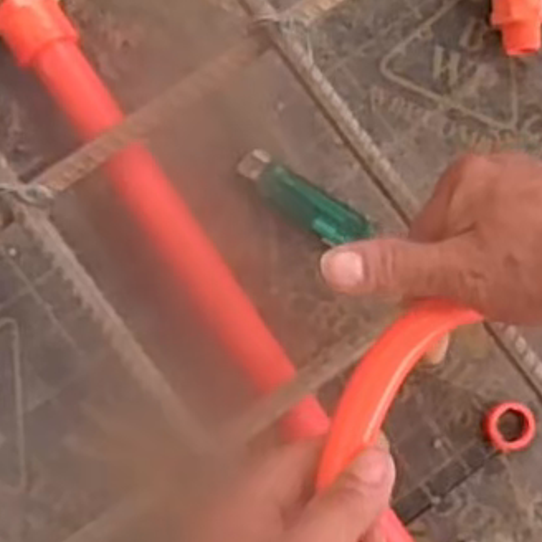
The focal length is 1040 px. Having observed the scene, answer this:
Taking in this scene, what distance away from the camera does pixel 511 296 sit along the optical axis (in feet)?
1.336

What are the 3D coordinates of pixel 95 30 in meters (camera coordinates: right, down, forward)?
(-0.096, -0.132, 0.572)

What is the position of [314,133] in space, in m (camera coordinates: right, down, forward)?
(0.024, -0.076, 0.571)

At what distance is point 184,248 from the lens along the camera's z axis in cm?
53.6

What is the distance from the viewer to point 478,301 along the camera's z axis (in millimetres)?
415

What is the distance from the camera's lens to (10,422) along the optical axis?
0.569 meters

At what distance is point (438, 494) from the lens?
0.568 meters

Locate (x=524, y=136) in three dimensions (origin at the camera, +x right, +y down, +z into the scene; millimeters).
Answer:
(142, -76, 575)

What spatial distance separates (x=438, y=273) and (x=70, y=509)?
26.0 cm

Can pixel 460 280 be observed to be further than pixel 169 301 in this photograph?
No

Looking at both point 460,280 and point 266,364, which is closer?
point 460,280

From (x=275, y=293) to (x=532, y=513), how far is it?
0.612ft

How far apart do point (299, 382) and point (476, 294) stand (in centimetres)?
13.0

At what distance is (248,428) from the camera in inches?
19.93

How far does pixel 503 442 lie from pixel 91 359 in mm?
228

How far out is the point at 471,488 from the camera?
0.569m

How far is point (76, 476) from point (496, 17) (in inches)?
13.21

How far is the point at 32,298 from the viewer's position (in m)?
0.568

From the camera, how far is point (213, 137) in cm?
56.3

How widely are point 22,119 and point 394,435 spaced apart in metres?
0.268
